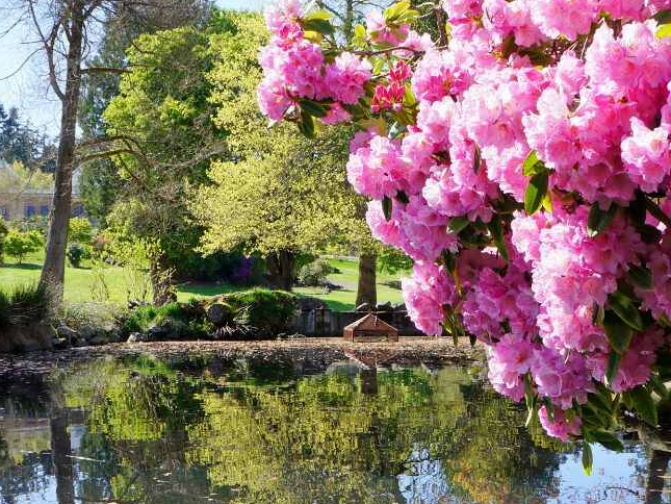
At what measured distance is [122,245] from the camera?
2790 cm

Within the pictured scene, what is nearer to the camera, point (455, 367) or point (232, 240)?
point (455, 367)

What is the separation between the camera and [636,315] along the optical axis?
2.16 m

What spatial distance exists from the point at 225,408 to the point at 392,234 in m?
7.73

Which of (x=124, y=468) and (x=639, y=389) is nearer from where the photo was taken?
(x=639, y=389)

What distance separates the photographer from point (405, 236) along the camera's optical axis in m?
2.80

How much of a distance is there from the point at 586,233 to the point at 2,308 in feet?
54.5

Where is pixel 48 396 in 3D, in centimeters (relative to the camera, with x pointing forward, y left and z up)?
(1142, 340, -172)

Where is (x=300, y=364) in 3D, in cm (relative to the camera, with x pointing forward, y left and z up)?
(1525, 57, -184)

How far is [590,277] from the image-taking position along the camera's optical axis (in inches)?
83.5

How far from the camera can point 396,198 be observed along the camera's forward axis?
2809mm

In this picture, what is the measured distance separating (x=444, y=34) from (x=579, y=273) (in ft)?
7.89

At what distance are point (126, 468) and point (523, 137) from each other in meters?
5.71

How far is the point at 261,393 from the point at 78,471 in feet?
14.9

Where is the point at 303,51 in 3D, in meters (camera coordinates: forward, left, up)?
(3.17, 0.11, 0.68)

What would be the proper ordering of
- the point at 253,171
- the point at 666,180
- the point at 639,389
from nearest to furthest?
the point at 666,180, the point at 639,389, the point at 253,171

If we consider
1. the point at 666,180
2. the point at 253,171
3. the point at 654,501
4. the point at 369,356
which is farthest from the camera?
the point at 253,171

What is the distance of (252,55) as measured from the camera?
2246cm

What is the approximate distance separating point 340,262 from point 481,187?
4559 centimetres

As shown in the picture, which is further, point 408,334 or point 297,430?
point 408,334

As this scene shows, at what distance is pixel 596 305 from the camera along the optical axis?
2.21m

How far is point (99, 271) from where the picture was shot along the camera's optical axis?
24469 mm

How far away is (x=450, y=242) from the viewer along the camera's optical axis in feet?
8.68
